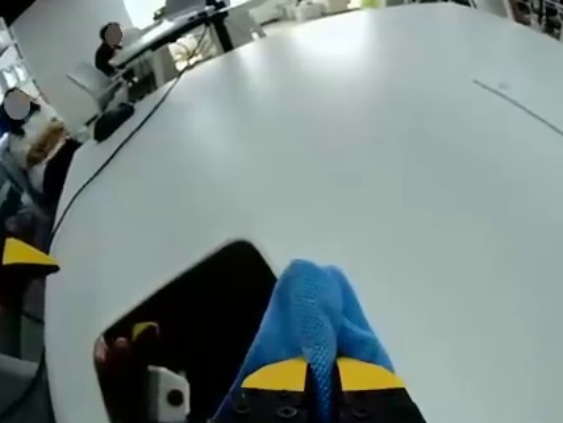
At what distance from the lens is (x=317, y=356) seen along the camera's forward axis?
0.099 meters

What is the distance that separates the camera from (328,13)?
3.530m

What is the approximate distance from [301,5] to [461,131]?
468.4cm

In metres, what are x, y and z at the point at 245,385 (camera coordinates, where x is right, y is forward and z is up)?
(-0.013, 0.079, -0.057)

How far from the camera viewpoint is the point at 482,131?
20.0 cm

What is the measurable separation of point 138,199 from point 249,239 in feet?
0.500

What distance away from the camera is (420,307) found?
129 millimetres

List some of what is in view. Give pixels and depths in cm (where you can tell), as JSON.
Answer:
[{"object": "cleaning cloth", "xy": [313, 315], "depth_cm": 11.2}, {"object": "mirror", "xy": [195, 315]}]

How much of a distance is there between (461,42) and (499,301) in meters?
0.465

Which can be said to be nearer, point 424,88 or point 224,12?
point 424,88

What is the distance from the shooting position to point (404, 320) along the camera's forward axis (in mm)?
128

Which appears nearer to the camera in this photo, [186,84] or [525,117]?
[525,117]

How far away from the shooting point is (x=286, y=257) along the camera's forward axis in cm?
17.3

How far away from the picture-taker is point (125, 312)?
7.00 inches

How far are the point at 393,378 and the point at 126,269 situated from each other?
0.217 m

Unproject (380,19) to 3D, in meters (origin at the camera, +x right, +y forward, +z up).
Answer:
(0.210, 0.496, 0.449)

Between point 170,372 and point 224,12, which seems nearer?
point 170,372

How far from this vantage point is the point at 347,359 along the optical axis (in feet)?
0.320
